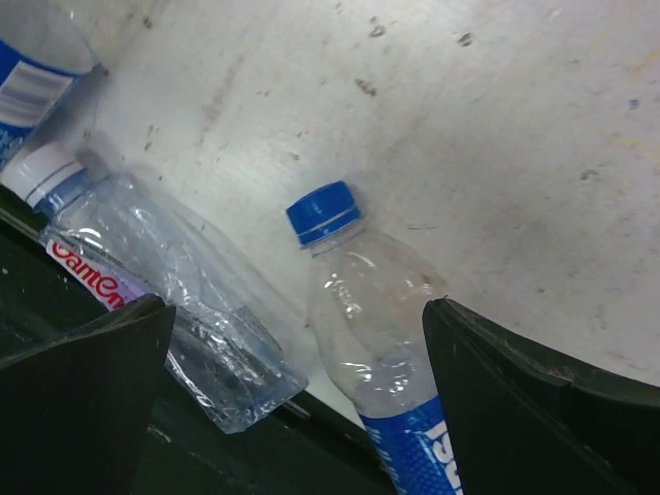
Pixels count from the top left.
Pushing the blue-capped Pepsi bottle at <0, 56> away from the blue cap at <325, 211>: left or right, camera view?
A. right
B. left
B
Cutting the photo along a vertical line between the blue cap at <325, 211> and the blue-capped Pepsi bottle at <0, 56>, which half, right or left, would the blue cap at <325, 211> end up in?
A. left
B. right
B
